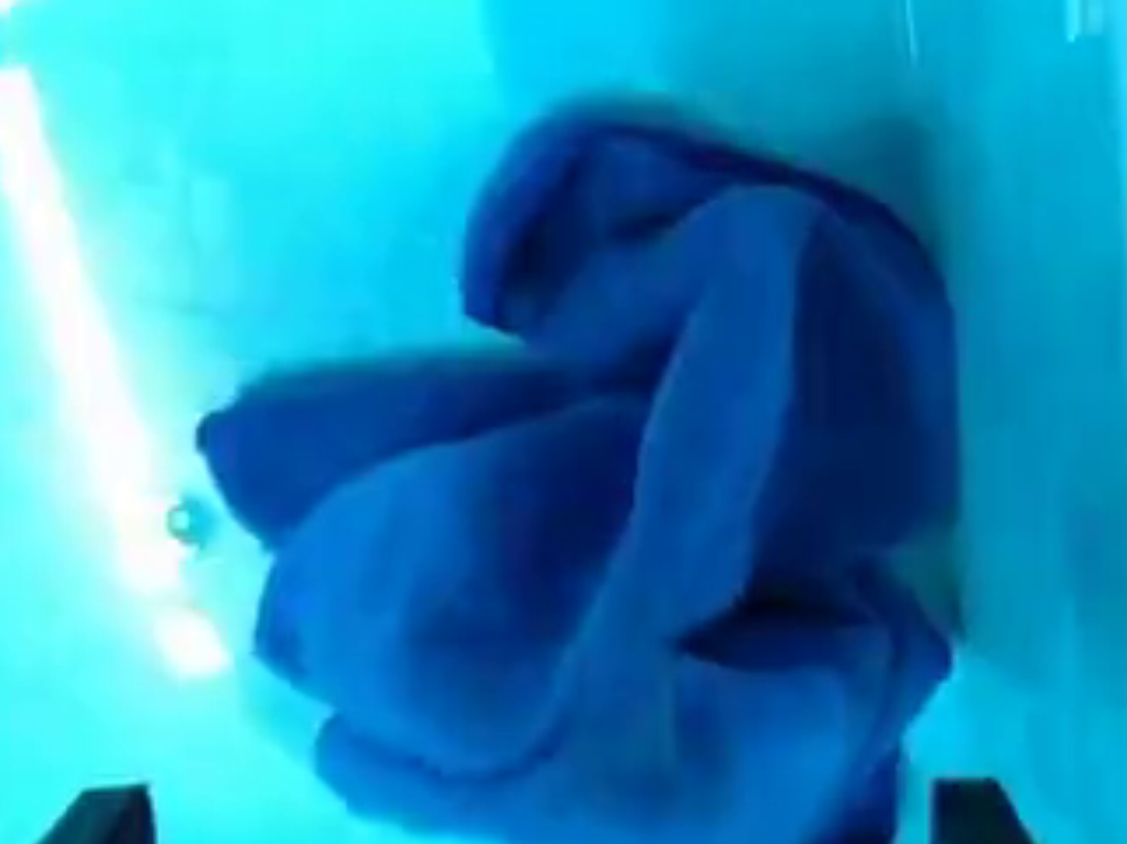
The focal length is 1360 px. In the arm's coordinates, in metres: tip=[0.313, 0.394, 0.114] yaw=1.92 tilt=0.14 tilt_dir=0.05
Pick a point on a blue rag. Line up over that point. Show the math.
Blue rag: at (593, 611)
Spot straight below the gripper: (593, 573)
Gap right in the image ≈ 0.000 m
Gap up in the image ≈ -0.005 m
Image right, in the arm's axes = (cos(yaw), sin(yaw)) = (cos(1.92), sin(1.92)) = (-0.342, 0.940)
Image up, in the arm's axes = (-sin(yaw), cos(yaw)) = (-0.940, -0.342)
Move = gap right * image right + gap up * image up = 0.000 * (-0.342, 0.940) + (-0.005) * (-0.940, -0.342) = (0.005, 0.002) m
Goal = tip + move = (0.313, 0.394) + (0.005, 0.002) = (0.318, 0.396) m
Length of the move = sqrt(0.005^2 + 0.002^2) = 0.005 m
Already lined up (within 0.02 m)? 0.005 < 0.02, so yes
